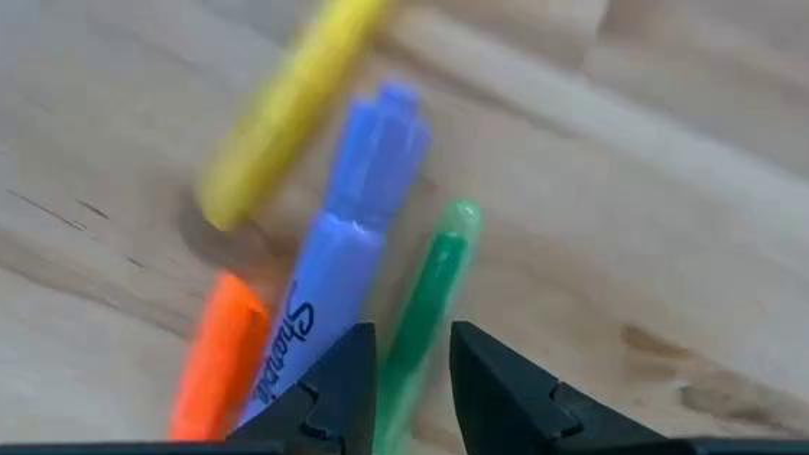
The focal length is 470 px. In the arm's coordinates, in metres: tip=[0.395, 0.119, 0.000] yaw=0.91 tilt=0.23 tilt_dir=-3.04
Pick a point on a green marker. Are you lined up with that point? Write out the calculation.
Green marker: pixel (403, 367)
Spot straight below the gripper: (418, 335)
Offset right in the image ≈ -0.003 m
Offset up in the image ≈ -0.009 m
Image right, in the arm's axes = (cos(yaw), sin(yaw)) = (cos(0.91), sin(0.91)) = (0.614, 0.790)
Image up, in the arm's axes = (-sin(yaw), cos(yaw)) = (-0.790, 0.614)
Move = offset right × image right + offset up × image up = -0.003 × (0.614, 0.790) + (-0.009) × (-0.790, 0.614) = (0.005, -0.008) m
Target = tip + move = (0.395, 0.119) + (0.005, -0.008) = (0.400, 0.111) m
Length of the move = √(0.005² + (-0.008)²) = 0.009 m
Lined up (within 0.02 m)? 0.009 < 0.02, so yes
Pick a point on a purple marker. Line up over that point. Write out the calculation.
Purple marker: pixel (384, 142)
Spot straight below the gripper: (418, 335)
Offset right in the image ≈ -0.007 m
Offset up in the image ≈ 0.044 m
Image right, in the arm's axes = (cos(yaw), sin(yaw)) = (cos(0.91), sin(0.91)) = (0.614, 0.790)
Image up, in the arm's axes = (-sin(yaw), cos(yaw)) = (-0.790, 0.614)
Move = offset right × image right + offset up × image up = -0.007 × (0.614, 0.790) + 0.044 × (-0.790, 0.614) = (-0.039, 0.021) m
Target = tip + move = (0.395, 0.119) + (-0.039, 0.021) = (0.356, 0.140) m
Length of the move = √((-0.039)² + 0.021²) = 0.044 m
Lined up already (within 0.02 m)? 0.044 ≥ 0.02, so no
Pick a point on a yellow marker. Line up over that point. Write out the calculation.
Yellow marker: pixel (240, 178)
Spot straight below the gripper: (418, 335)
Offset right in the image ≈ -0.041 m
Offset up in the image ≈ 0.036 m
Image right, in the arm's axes = (cos(yaw), sin(yaw)) = (cos(0.91), sin(0.91)) = (0.614, 0.790)
Image up, in the arm's axes = (-sin(yaw), cos(yaw)) = (-0.790, 0.614)
Move = offset right × image right + offset up × image up = -0.041 × (0.614, 0.790) + 0.036 × (-0.790, 0.614) = (-0.054, -0.010) m
Target = tip + move = (0.395, 0.119) + (-0.054, -0.010) = (0.341, 0.109) m
Length of the move = √((-0.054)² + (-0.010)²) = 0.055 m
Lined up already (within 0.02 m)? 0.055 ≥ 0.02, so no
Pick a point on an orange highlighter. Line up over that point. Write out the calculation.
Orange highlighter: pixel (227, 348)
Spot straight below the gripper: (418, 335)
Offset right in the image ≈ -0.045 m
Offset up in the image ≈ -0.004 m
Image right, in the arm's axes = (cos(yaw), sin(yaw)) = (cos(0.91), sin(0.91)) = (0.614, 0.790)
Image up, in the arm's axes = (-sin(yaw), cos(yaw)) = (-0.790, 0.614)
Move = offset right × image right + offset up × image up = -0.045 × (0.614, 0.790) + (-0.004) × (-0.790, 0.614) = (-0.024, -0.038) m
Target = tip + move = (0.395, 0.119) + (-0.024, -0.038) = (0.371, 0.081) m
Length of the move = √((-0.024)² + (-0.038)²) = 0.045 m
Lined up already (within 0.02 m)? 0.045 ≥ 0.02, so no
